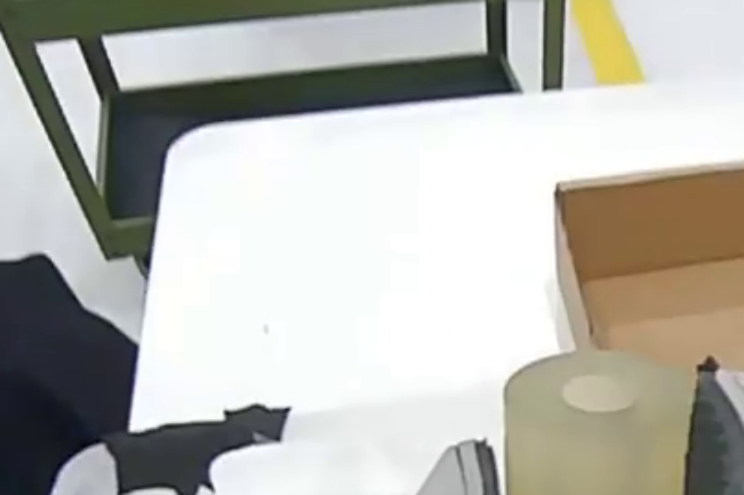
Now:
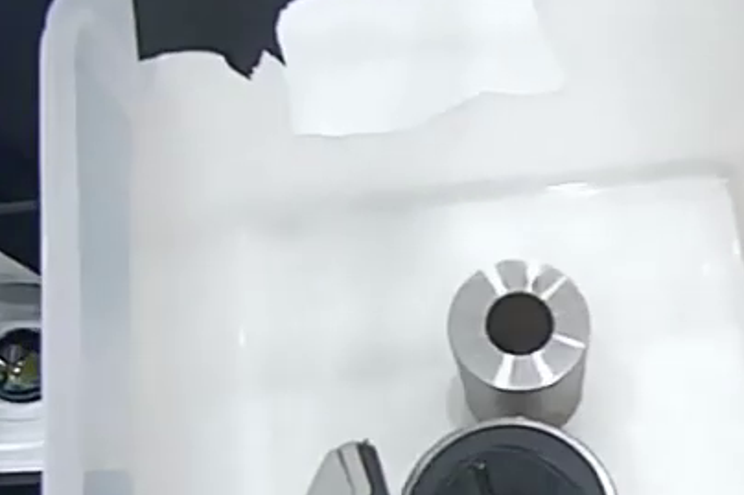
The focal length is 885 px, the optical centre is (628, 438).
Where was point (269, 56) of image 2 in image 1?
[205, 487]
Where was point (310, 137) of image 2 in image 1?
out of view
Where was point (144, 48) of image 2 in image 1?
[122, 488]
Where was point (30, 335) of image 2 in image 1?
out of view
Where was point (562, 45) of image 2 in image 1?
[407, 465]
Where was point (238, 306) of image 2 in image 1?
out of view
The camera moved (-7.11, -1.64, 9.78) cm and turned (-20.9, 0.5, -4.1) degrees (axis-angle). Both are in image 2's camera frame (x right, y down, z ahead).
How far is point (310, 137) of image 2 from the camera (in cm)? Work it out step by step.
In image 1: out of view, so can't triangulate
Estimated depth ≈ 26.4 cm
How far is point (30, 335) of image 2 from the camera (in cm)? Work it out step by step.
In image 1: out of view, so can't triangulate
Estimated depth ≈ 49.0 cm
